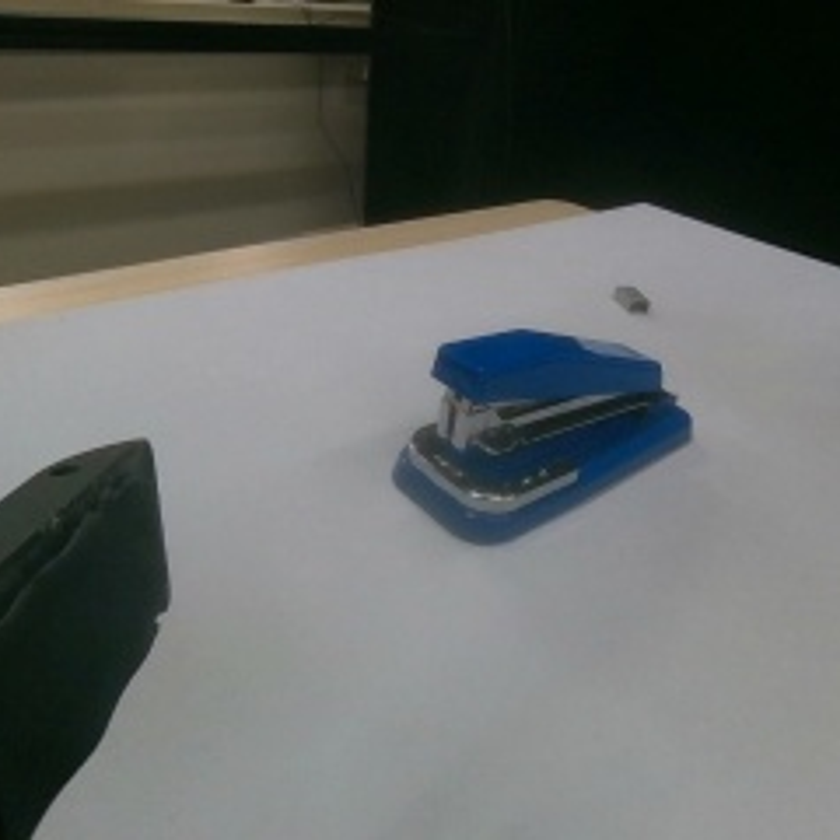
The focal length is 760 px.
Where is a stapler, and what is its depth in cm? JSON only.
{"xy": [558, 411], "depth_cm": 29.2}
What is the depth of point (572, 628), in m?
0.235
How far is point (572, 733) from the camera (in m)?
0.202
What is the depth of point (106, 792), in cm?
17.5
